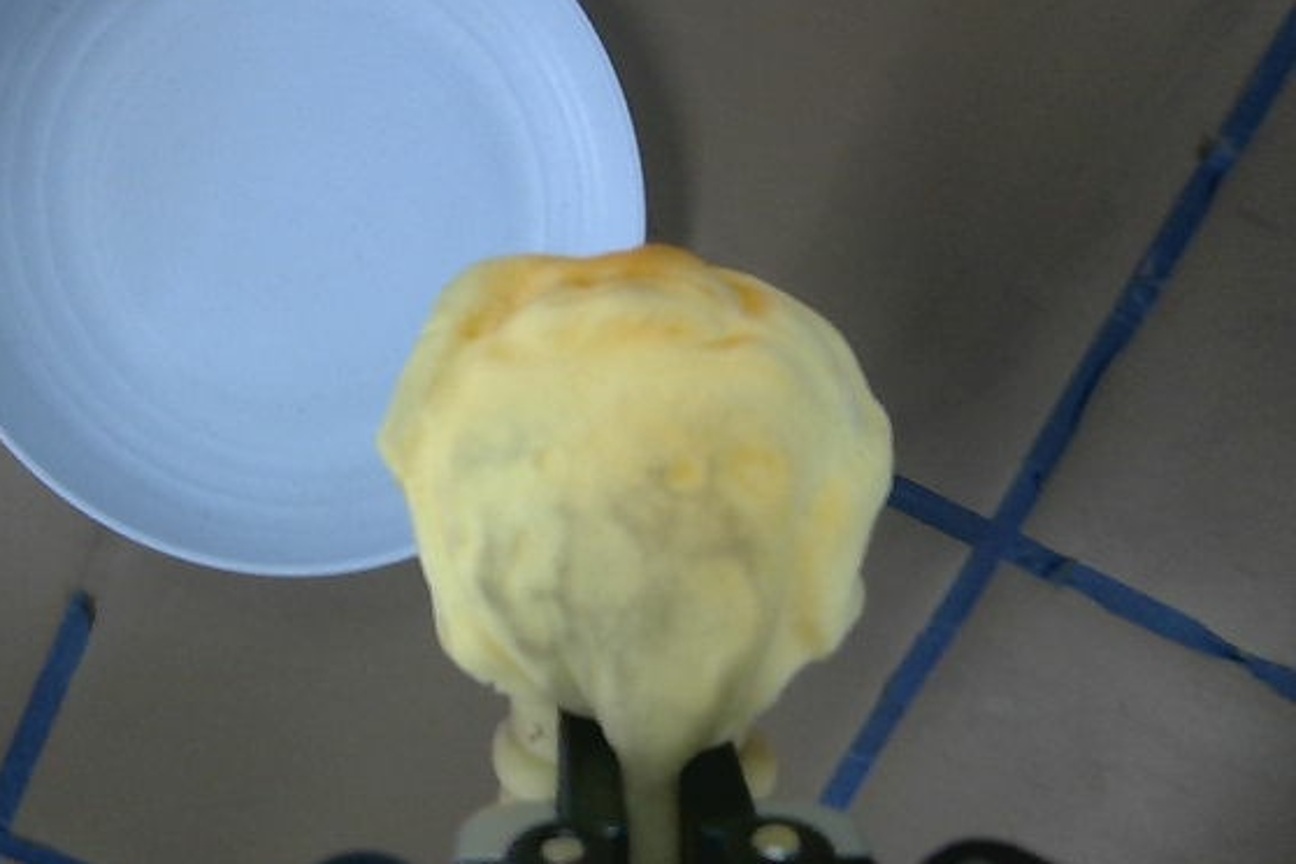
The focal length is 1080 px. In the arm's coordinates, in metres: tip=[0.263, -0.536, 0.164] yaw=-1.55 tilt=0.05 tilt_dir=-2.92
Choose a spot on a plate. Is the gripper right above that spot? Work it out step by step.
Plate: at (252, 82)
Where the gripper would land: (636, 755)
Offset right in the picture ≈ -0.093 m
Offset up in the picture ≈ 0.115 m
Picture right, in the arm's axes = (cos(yaw), sin(yaw)) = (cos(-1.55), sin(-1.55)) = (0.021, -1.000)
Picture up, in the arm's axes = (-sin(yaw), cos(yaw)) = (1.000, 0.021)
Move = offset right * picture right + offset up * picture up = -0.093 * (0.021, -1.000) + 0.115 * (1.000, 0.021) = (0.113, 0.095) m
Target = tip + move = (0.263, -0.536) + (0.113, 0.095) = (0.376, -0.441) m
Length of the move = sqrt(0.113^2 + 0.095^2) = 0.148 m
Lined up (within 0.02 m)? 0.148 >= 0.02, so no
